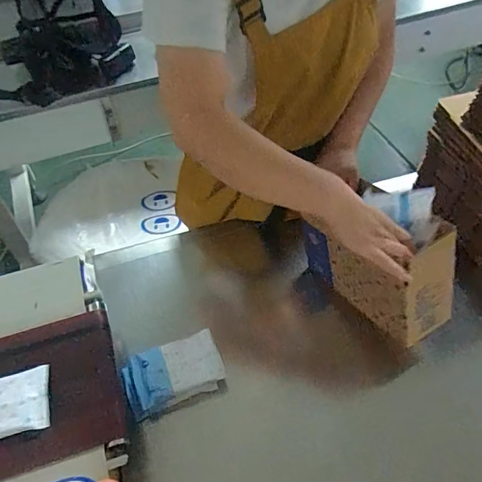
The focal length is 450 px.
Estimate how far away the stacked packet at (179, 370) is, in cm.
71.0
